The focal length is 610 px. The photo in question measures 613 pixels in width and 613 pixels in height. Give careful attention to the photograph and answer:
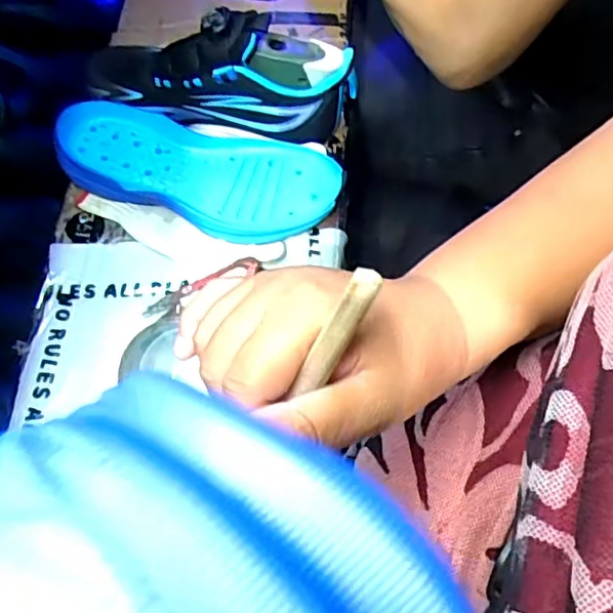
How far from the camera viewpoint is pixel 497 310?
26.6 cm

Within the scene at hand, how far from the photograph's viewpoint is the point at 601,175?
0.987 feet

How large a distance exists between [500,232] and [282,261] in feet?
0.848

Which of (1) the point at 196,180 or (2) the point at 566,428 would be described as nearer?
(2) the point at 566,428

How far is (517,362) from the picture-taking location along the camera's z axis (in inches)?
11.86

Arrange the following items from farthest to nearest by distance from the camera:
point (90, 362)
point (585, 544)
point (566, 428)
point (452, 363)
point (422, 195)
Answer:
point (422, 195), point (90, 362), point (452, 363), point (566, 428), point (585, 544)

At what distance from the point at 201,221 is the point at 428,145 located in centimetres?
32.0

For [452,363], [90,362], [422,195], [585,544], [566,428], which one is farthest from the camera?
[422,195]

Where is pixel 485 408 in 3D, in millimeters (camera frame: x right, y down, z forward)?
(86, 49, 294)

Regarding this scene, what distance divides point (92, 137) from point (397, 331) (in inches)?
15.91

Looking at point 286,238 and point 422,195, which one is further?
point 422,195

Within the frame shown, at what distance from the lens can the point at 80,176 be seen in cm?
52.2

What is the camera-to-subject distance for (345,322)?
211 mm

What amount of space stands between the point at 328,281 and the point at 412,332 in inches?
1.53

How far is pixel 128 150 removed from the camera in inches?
21.18

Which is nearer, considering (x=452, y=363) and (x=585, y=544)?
(x=585, y=544)

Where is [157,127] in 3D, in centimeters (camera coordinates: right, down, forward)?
(-13.2, -15.8, 53.9)

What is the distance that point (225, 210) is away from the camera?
52.7cm

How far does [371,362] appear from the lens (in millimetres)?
232

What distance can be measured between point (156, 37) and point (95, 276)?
0.281 meters

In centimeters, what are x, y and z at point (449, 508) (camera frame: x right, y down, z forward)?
(6.5, 9.2, 27.8)

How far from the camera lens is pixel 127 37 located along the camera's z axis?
0.635m

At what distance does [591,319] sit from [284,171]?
0.359 m
